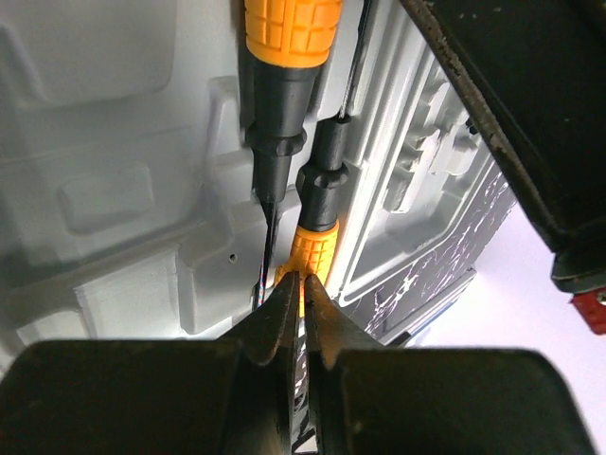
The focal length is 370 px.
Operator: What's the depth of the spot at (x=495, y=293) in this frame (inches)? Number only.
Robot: 25.0
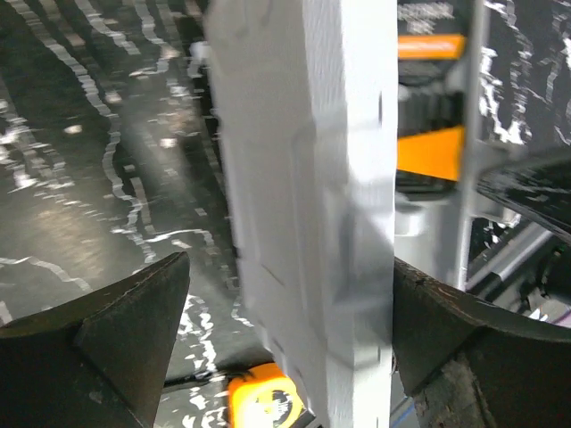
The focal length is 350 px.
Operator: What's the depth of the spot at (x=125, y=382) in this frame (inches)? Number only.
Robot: 3.6
